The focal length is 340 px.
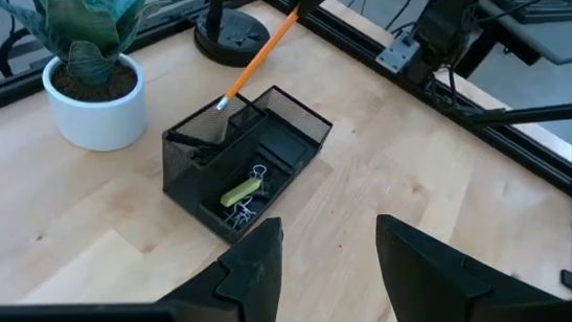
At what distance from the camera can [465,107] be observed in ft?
2.158

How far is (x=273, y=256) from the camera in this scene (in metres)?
0.085

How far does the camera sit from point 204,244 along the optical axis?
1.208 feet

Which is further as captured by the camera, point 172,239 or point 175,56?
point 175,56

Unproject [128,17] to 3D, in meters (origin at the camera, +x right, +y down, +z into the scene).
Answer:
(-0.155, -0.141, 0.337)

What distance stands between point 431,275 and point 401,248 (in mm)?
15

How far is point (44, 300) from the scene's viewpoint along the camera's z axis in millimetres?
298

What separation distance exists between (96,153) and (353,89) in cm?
43.0

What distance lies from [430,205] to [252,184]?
0.900 feet

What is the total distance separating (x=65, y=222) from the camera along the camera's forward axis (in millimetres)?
343

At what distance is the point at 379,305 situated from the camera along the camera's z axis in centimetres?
37.6

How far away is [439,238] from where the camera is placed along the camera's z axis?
46.1 cm

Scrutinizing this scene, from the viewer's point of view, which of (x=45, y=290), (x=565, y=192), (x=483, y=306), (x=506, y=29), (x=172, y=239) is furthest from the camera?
(x=506, y=29)

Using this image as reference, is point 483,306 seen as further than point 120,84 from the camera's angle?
No

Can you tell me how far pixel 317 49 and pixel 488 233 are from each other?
445 millimetres

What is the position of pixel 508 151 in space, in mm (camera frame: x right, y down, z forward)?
(420, -19, 624)

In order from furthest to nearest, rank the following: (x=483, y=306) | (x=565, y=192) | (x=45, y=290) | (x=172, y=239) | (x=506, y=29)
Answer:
(x=506, y=29) > (x=565, y=192) > (x=172, y=239) > (x=45, y=290) > (x=483, y=306)

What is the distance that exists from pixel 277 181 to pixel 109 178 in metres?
0.192

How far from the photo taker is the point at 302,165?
0.464 metres

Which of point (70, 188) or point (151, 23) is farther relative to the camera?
point (151, 23)

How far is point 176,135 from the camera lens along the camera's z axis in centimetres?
32.3

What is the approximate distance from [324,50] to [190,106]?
12.52 inches

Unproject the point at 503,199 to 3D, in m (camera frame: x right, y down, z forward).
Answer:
(0.361, 0.063, 0.548)
